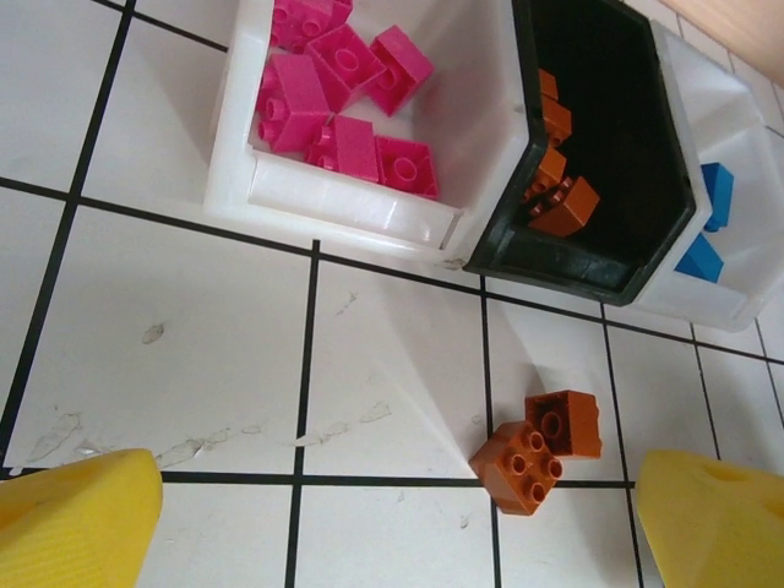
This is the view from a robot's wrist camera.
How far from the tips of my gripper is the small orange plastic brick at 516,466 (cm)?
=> 14.8 cm
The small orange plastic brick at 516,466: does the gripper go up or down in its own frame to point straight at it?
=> down
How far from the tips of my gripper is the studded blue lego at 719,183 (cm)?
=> 35.1 cm
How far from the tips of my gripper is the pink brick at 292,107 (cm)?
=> 16.9 cm
